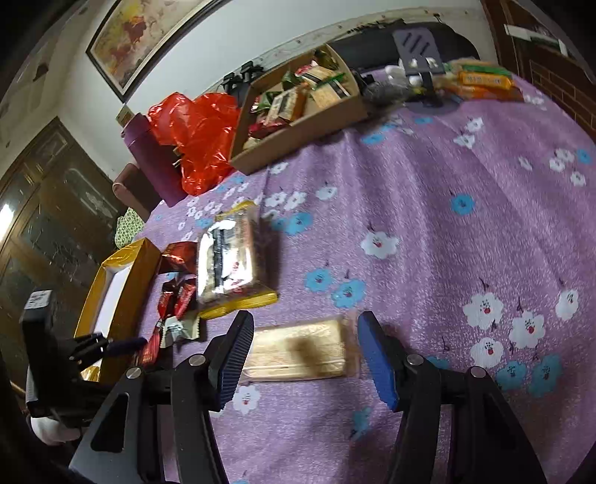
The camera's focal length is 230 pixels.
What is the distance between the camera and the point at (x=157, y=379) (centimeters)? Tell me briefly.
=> Somewhere near 6.3cm.
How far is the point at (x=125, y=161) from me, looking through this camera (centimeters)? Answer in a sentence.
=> It's roughly 209.3cm from the lens.
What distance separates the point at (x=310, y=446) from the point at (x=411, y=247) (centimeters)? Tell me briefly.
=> approx 14.2cm
